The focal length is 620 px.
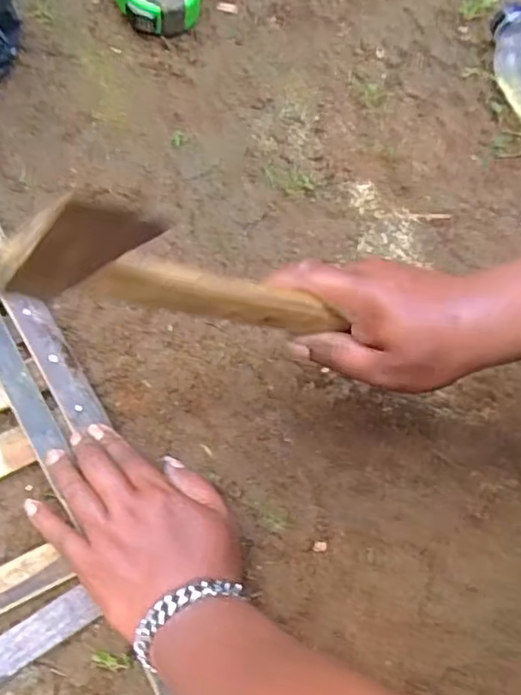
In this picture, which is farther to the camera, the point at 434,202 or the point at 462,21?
the point at 462,21

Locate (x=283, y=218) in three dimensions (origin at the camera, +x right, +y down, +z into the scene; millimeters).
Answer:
(16, -112, 571)

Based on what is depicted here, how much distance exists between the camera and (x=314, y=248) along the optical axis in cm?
56.0

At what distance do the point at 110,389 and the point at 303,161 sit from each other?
0.925 ft

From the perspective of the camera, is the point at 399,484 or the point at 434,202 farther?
the point at 434,202

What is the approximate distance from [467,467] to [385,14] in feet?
1.527

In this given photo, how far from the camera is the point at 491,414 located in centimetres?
52.5

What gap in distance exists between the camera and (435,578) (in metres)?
0.465

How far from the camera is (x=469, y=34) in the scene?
68.4 centimetres

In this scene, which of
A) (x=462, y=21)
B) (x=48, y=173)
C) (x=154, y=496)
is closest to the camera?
(x=154, y=496)

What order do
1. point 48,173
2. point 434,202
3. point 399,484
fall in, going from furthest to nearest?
point 434,202 → point 48,173 → point 399,484

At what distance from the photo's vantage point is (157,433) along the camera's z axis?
47.4 cm

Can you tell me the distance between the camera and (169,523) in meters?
0.386

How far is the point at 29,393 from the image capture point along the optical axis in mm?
450

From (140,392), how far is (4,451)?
113 millimetres

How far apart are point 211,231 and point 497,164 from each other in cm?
28.3

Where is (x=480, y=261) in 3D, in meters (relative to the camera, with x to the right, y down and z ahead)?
(0.188, -0.072, 0.589)

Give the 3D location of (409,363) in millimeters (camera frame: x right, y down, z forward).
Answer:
(84, 11, 380)

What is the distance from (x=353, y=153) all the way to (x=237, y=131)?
0.109 meters

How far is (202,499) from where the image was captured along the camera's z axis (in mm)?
419

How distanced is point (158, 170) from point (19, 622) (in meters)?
0.395

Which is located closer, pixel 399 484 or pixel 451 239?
pixel 399 484

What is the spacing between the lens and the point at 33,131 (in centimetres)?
56.7
